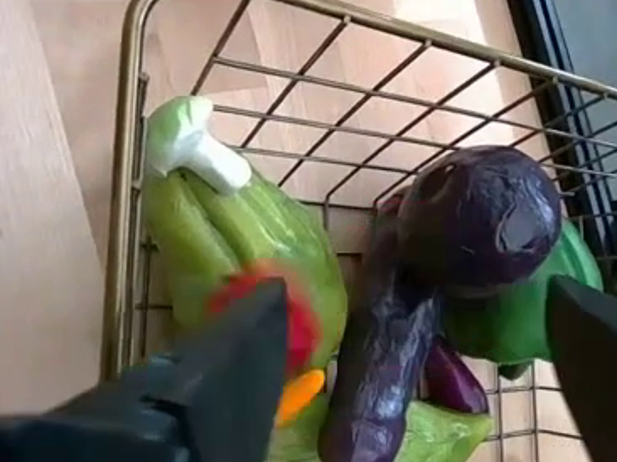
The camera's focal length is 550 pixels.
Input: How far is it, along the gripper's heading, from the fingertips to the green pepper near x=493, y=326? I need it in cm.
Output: ~13.3 cm
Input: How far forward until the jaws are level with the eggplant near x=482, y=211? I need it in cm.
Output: ~10.2 cm
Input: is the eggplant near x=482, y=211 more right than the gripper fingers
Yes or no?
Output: yes
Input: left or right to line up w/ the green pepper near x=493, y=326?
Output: right
